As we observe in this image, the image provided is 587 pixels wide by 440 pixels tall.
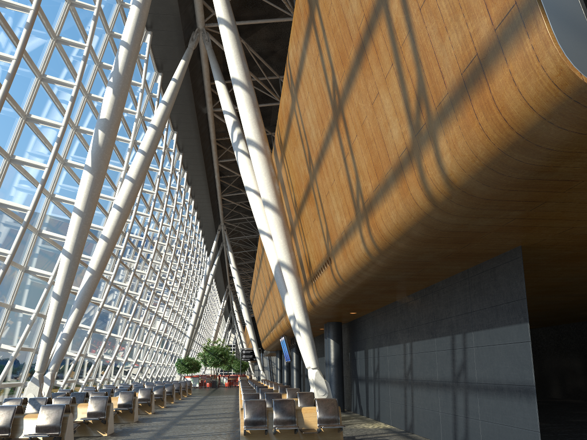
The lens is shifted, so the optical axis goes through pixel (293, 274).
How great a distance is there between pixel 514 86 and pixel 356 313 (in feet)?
37.6

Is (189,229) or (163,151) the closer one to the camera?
(163,151)

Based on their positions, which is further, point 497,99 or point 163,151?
point 163,151

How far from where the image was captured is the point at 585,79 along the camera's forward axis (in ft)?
10.5

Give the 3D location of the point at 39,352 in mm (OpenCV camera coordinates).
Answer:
(-6645, 2039, 13239)

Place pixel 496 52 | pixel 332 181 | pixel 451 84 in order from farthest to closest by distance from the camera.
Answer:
pixel 332 181 → pixel 451 84 → pixel 496 52

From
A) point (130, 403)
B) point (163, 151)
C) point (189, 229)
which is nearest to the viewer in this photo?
point (130, 403)

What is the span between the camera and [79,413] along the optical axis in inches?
458

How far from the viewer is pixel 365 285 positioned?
394 inches

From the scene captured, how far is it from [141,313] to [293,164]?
21541 millimetres

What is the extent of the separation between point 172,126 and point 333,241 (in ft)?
63.4

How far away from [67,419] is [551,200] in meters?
8.22

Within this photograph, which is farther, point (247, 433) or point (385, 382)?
point (385, 382)

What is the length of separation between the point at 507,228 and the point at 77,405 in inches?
399

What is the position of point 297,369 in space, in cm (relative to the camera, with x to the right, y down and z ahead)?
(21, 541, 2897)

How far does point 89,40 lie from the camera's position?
1280 centimetres

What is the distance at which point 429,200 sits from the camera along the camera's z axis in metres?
5.60

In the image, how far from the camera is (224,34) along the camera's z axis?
13.5m

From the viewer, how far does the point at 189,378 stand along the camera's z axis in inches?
1760

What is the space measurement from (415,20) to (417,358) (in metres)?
7.49

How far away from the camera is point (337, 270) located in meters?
10.3

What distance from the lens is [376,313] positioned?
14042mm

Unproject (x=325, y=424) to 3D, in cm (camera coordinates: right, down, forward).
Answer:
(60, 277, 935)
